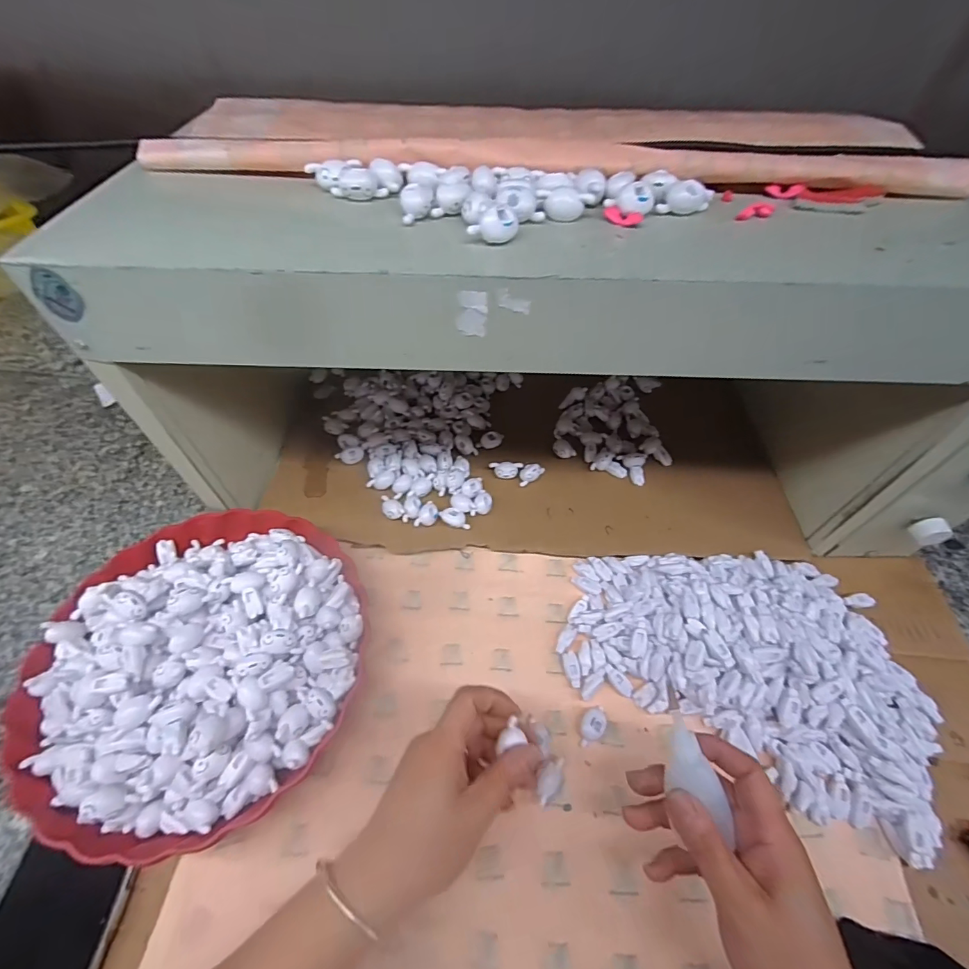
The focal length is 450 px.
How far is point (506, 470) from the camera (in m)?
0.47
